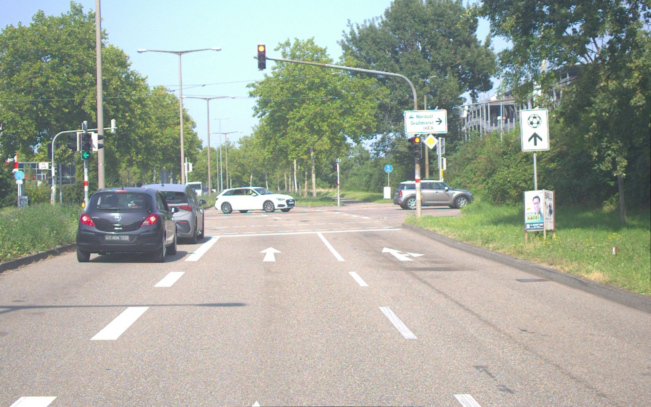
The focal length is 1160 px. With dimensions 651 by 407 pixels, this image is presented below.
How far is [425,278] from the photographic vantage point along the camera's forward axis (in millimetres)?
19308

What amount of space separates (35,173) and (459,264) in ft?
183

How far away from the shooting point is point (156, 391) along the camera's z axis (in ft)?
28.7

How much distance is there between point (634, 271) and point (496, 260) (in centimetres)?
741

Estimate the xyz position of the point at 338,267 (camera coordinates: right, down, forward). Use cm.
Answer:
(29, 128, 2198)

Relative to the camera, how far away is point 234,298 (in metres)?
15.9

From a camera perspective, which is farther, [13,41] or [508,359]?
[13,41]

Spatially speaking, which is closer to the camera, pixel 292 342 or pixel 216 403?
pixel 216 403

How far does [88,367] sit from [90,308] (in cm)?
475

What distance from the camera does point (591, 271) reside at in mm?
17649

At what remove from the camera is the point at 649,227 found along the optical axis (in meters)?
28.0

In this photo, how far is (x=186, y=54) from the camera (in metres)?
74.1

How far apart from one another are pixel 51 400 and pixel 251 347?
10.2 feet

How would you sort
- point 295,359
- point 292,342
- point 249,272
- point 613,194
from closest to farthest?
point 295,359, point 292,342, point 249,272, point 613,194

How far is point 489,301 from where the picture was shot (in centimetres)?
1559

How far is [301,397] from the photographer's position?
8471mm

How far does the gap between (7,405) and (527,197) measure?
35461 millimetres

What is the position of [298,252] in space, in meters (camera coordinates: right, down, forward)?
(-0.56, 1.21, 26.52)

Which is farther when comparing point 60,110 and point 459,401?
point 60,110

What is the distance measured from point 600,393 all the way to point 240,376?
288 centimetres

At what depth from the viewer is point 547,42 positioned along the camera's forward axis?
2763 cm

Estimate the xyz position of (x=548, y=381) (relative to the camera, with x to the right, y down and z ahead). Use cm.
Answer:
(177, 142, 914)

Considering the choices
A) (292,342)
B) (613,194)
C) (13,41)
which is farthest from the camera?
(13,41)
